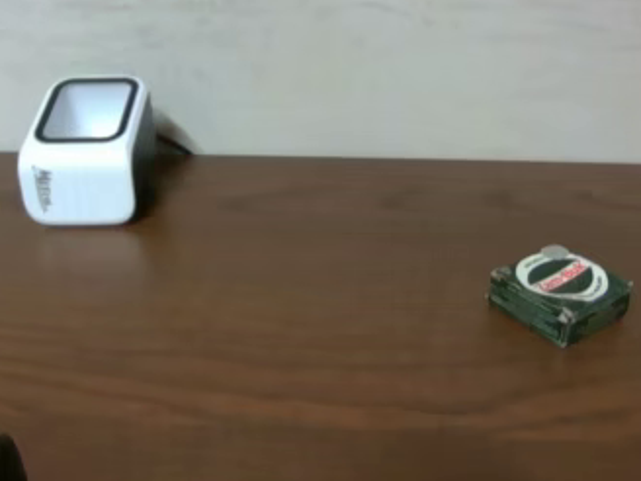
Question: Give the depth of pixel (581, 63) relative to the camera.
Answer: About 56.1 centimeters.

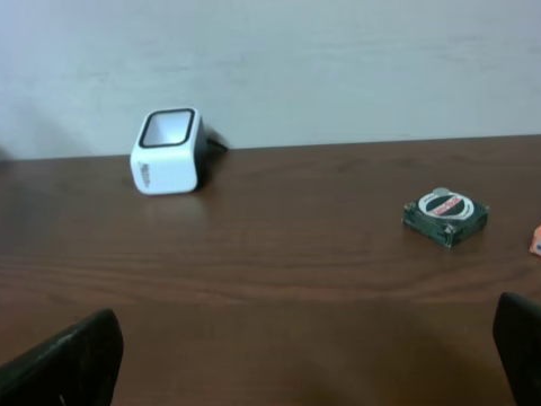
Question: Give the depth of pixel (82, 31) relative to the camera.
Answer: About 58.0 centimeters.

